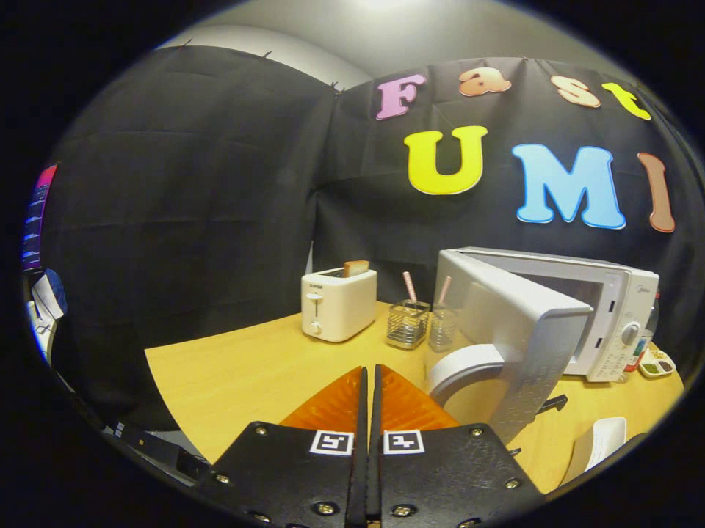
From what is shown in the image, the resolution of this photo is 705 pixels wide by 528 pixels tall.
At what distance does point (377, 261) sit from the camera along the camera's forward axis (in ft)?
2.941

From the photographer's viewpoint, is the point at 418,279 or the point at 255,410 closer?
the point at 255,410

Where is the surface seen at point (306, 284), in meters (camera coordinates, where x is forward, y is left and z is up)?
(0.529, 0.103, -0.053)

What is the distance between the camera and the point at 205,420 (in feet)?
0.723

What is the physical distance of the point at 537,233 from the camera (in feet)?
1.709

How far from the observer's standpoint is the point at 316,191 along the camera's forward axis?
1.045m

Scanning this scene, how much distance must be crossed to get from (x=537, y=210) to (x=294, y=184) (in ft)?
2.984

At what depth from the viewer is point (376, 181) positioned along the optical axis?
871 millimetres

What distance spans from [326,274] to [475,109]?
83.1 centimetres

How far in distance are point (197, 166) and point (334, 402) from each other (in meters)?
0.917

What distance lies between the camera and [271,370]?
1.296 ft

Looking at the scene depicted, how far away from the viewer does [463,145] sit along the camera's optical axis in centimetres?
64.8

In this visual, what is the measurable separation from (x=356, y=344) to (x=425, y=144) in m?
0.780

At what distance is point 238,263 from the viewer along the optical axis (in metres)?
0.835

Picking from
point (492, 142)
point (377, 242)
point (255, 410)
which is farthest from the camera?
point (377, 242)

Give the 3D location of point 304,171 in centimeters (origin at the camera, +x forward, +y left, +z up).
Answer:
(98.4, 22.0, 46.7)
